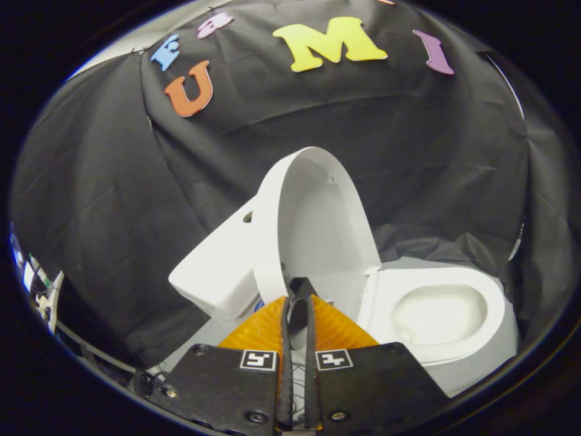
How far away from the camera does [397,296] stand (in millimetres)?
371

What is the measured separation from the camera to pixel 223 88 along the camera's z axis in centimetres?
69.8

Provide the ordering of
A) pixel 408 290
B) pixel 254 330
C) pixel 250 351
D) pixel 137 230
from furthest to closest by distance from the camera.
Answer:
1. pixel 137 230
2. pixel 408 290
3. pixel 254 330
4. pixel 250 351

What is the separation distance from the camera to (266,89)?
0.68 meters

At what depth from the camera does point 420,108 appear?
1.790 feet

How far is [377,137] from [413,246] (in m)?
0.74

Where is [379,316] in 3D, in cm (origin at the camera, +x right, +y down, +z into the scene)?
(19.6, 25.3, 34.9)

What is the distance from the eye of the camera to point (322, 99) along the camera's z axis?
0.66m

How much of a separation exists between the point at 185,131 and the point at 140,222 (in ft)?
2.12

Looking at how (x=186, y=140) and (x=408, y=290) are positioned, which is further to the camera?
(x=186, y=140)

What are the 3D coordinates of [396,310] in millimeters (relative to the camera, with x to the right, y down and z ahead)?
(244, 249, 358)

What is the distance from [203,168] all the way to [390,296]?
111.9 cm

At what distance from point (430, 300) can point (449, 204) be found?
0.68 meters

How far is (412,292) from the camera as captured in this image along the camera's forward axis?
36.7 cm

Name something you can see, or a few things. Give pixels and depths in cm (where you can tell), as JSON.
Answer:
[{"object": "tank", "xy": [214, 276]}, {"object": "seat", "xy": [492, 297]}, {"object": "open bowl", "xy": [437, 315], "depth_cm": 32.4}]

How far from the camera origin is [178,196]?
3.569 feet

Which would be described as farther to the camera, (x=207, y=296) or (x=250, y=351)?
(x=207, y=296)

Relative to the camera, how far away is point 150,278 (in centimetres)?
88.5
